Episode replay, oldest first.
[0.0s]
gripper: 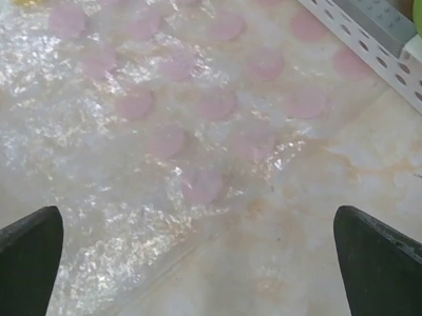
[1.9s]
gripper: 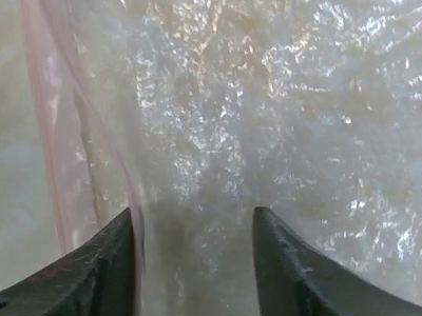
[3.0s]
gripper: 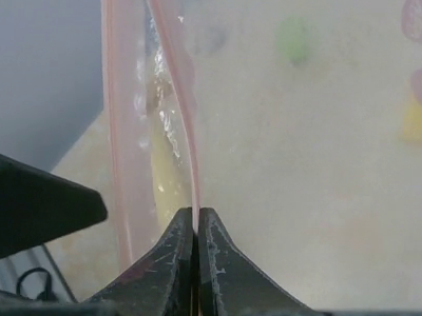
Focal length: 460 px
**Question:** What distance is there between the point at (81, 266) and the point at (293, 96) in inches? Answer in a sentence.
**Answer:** I get 10.6 inches.

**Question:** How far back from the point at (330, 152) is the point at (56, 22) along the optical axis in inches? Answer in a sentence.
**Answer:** It's 7.2 inches deeper.

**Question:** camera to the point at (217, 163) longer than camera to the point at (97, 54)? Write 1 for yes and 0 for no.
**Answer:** 0

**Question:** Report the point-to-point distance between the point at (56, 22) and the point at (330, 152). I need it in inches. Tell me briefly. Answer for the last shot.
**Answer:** approx 14.9 inches

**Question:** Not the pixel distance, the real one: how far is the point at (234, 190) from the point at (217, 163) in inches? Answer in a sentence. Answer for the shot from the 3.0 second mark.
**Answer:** They're about 1.5 inches apart.

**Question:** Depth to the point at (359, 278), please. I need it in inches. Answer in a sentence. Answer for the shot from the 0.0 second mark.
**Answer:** It's roughly 5.0 inches from the lens.

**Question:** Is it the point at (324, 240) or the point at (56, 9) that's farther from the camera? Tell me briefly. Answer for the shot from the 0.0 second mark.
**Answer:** Farther: the point at (56, 9)

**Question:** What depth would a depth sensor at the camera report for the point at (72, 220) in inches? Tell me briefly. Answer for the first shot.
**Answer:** 12.0 inches, roughly.

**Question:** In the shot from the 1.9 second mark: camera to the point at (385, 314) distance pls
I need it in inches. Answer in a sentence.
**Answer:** Its depth is about 2.7 inches.

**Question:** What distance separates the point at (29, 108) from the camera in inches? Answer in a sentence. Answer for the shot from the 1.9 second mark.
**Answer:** I'd say 6.5 inches.

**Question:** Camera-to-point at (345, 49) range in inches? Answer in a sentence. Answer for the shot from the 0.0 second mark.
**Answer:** I'd estimate 11.5 inches.

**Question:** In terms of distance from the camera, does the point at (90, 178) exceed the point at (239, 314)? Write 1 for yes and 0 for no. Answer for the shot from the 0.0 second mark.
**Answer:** 1

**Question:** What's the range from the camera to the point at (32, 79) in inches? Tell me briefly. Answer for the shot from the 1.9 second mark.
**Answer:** Approximately 6.6 inches.

